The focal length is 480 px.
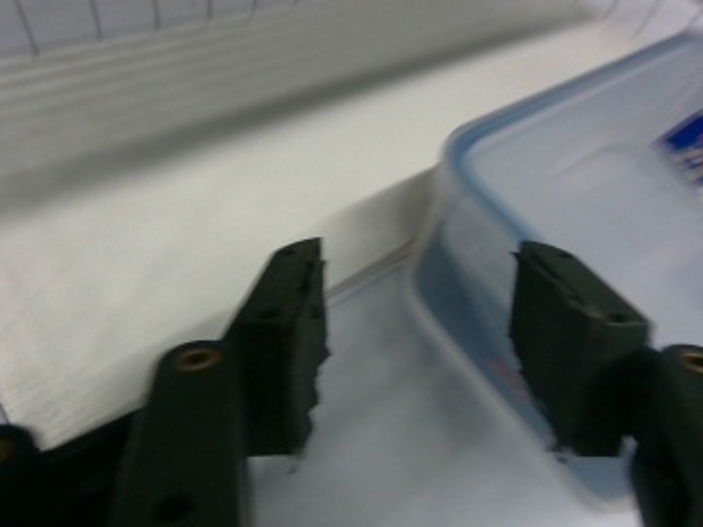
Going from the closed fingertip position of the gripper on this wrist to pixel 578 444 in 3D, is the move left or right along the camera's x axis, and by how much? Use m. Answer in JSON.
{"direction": "right", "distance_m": 0.023}

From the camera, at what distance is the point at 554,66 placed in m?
0.276

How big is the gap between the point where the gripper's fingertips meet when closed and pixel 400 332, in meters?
0.064

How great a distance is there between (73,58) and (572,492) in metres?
0.253

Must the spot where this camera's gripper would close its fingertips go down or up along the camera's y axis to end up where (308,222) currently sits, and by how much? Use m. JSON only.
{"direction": "up", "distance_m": 0.023}

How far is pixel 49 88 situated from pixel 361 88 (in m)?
0.130

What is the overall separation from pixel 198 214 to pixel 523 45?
0.737 ft

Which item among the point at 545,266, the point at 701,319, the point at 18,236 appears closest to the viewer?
the point at 545,266

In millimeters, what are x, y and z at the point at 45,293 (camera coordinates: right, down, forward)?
(-92, 9, 147)

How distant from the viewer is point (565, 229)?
0.220 m

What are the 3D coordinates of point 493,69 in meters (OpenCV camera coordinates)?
(0.079, -0.109, 0.262)

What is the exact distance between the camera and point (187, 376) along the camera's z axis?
68mm

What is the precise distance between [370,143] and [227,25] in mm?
99

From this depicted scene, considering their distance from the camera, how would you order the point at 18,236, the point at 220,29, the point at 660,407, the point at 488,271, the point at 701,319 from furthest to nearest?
the point at 220,29 > the point at 701,319 > the point at 18,236 > the point at 488,271 > the point at 660,407

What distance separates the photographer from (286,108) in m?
0.212

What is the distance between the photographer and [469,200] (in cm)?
12.5

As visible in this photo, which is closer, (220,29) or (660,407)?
(660,407)

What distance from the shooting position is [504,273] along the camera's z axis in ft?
0.383

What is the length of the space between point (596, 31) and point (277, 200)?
0.876 ft

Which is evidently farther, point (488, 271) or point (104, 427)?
point (488, 271)

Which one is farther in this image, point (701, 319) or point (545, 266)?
point (701, 319)

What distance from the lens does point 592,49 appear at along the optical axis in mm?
296

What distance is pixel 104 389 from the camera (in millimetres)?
134

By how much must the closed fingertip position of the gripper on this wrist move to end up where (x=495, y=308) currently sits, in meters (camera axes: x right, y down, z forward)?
(0.024, 0.005, 0.018)

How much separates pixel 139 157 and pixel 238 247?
54mm

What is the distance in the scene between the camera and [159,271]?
15.7 cm

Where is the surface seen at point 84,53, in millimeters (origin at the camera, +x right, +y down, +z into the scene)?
(-113, -89, 207)
